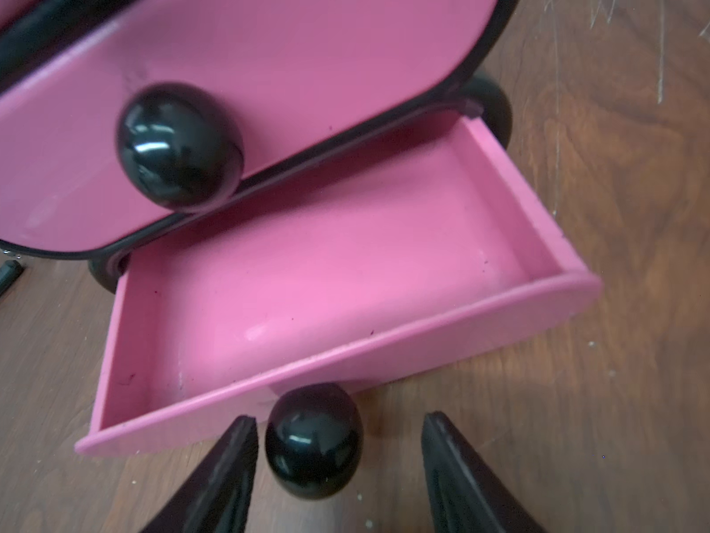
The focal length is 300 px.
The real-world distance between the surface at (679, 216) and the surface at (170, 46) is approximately 17cm.
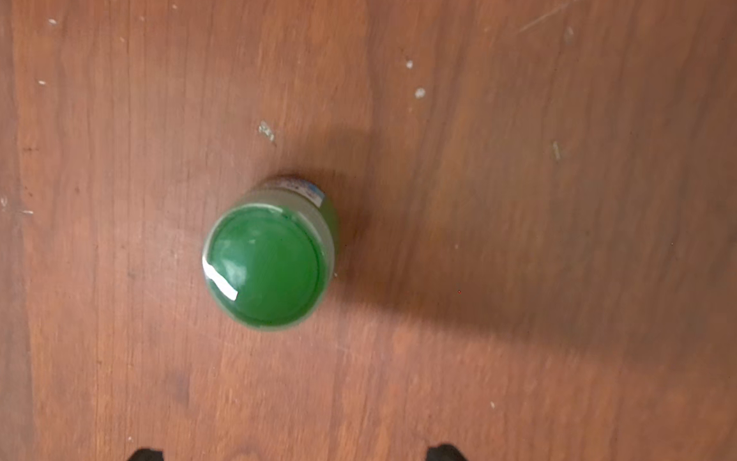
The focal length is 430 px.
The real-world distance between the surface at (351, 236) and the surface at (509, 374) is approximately 7cm.
